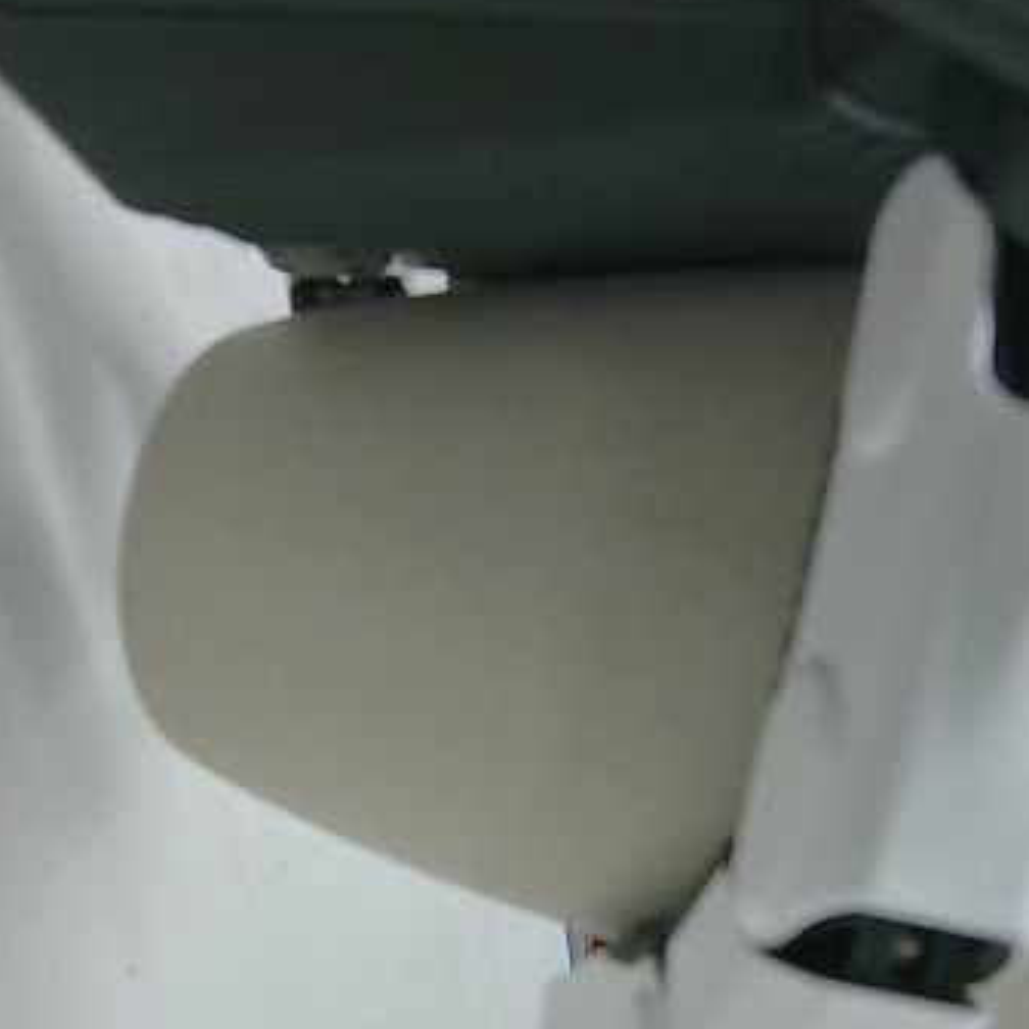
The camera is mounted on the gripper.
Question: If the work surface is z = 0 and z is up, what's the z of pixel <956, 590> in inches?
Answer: 5.2 inches

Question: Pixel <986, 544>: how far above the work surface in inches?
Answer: 5.3 inches

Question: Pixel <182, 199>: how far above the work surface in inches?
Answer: 3.3 inches

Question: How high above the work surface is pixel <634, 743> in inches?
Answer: 4.3 inches

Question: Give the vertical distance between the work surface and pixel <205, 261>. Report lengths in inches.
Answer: 0.0 inches

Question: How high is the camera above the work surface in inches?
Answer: 5.0 inches

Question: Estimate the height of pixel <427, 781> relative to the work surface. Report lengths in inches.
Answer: 3.6 inches

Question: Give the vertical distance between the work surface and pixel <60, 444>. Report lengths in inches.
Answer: 0.0 inches

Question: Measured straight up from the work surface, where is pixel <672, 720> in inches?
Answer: 4.5 inches

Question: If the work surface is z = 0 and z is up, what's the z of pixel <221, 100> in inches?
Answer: 3.6 inches

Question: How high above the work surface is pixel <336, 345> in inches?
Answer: 3.2 inches

